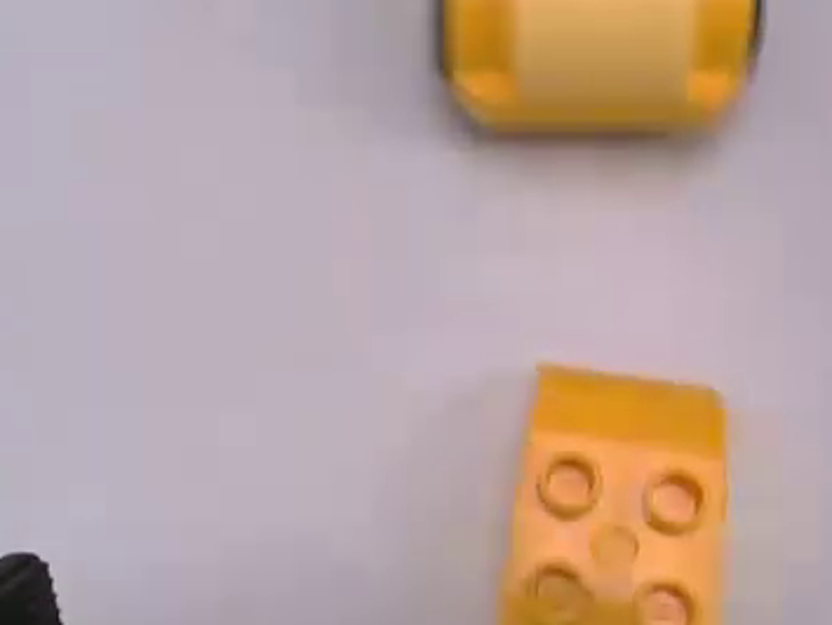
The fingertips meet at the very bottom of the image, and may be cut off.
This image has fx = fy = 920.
What depth does the camera see the yellow brick at? In cm, please. Just the number. -> 13.1
Relative to where the hand is now, is the yellow brick left or right? -> right
